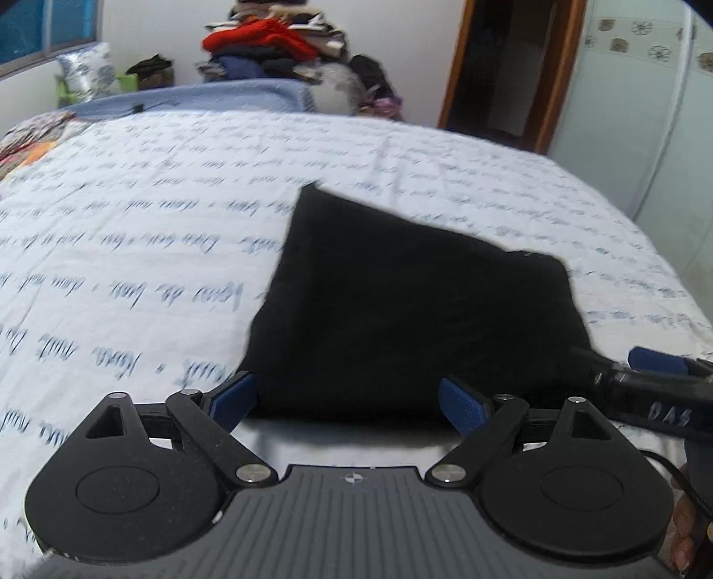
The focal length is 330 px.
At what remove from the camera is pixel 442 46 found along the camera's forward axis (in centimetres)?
192.9

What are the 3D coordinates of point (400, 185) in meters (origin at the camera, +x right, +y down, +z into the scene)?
(0.060, -0.143, 0.396)

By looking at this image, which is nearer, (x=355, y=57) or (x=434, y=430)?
(x=434, y=430)

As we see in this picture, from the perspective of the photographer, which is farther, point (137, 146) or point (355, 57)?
point (355, 57)

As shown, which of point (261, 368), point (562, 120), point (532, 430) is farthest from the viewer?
point (562, 120)

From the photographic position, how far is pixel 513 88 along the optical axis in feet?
9.562

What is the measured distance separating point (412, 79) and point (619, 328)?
2.561 m

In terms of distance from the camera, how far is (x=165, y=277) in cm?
22.7

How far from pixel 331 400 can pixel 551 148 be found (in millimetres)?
1763

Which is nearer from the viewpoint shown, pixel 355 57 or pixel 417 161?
pixel 417 161

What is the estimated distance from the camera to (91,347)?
0.556ft

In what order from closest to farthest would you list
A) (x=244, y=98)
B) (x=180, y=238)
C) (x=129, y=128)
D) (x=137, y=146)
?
(x=180, y=238)
(x=137, y=146)
(x=129, y=128)
(x=244, y=98)

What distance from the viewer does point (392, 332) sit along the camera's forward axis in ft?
0.620

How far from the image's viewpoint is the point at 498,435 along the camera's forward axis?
0.075 meters

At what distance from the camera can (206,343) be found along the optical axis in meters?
0.190

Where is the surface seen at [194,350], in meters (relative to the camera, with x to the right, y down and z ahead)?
(-0.096, 0.030, 0.185)

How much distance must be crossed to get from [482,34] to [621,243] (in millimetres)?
3734

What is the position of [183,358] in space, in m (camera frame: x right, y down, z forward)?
(-0.100, 0.034, 0.178)

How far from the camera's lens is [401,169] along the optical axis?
1.455ft

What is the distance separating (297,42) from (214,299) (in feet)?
6.869

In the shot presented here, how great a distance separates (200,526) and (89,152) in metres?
0.689

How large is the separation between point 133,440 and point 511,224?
41.1 cm

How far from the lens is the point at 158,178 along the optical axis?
356 millimetres
